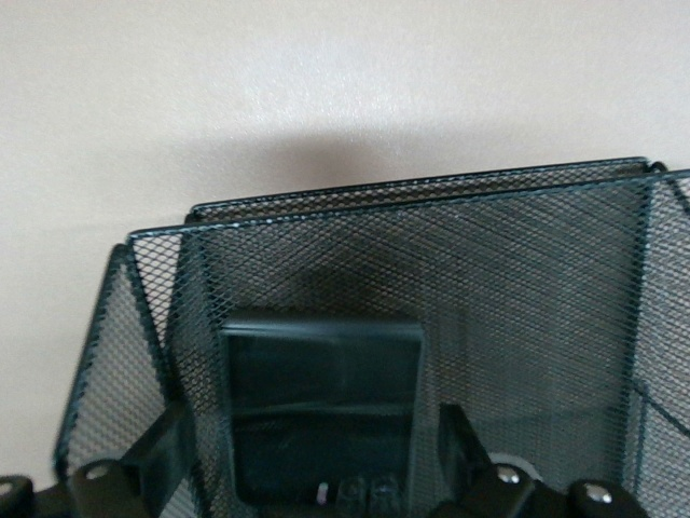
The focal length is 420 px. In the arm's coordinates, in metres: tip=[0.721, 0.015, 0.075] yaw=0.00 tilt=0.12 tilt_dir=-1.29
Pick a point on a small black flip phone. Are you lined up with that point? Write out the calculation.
Small black flip phone: pixel (322, 399)
Where the gripper would land: (320, 409)
Gap right in the image ≈ 0.001 m
Gap up in the image ≈ 0.004 m
Image right, in the arm's axes = (cos(yaw), sin(yaw)) = (cos(0.00), sin(0.00)) = (1.000, 0.000)
Image up, in the arm's axes = (-sin(yaw), cos(yaw)) = (0.000, 1.000)
Move = gap right × image right + gap up × image up = 0.001 × (1.000, 0.000) + 0.004 × (0.000, 1.000) = (0.001, 0.004) m
Goal = tip + move = (0.721, 0.015) + (0.001, 0.004) = (0.722, 0.019) m
Length of the move = √(0.001² + 0.004²) = 0.004 m
Lined up (within 0.02 m)? 0.004 < 0.02, so yes
